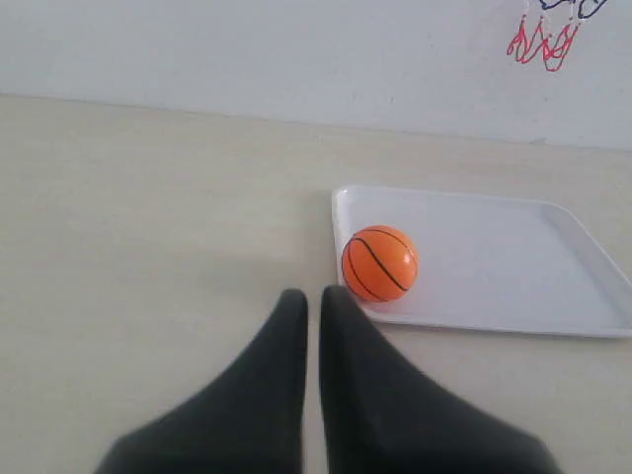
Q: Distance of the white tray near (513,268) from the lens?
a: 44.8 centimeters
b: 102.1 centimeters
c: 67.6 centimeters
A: a
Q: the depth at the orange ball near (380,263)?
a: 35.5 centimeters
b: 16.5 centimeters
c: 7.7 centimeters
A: a
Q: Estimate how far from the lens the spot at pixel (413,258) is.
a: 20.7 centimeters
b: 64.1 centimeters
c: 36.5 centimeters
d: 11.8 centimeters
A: c
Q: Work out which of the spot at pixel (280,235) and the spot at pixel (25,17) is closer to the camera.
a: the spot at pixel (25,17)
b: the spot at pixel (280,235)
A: b
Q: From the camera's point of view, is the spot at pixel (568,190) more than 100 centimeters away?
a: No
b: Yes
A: a
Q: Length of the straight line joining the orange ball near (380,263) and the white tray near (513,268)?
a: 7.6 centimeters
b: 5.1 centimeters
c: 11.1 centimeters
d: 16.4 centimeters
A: d
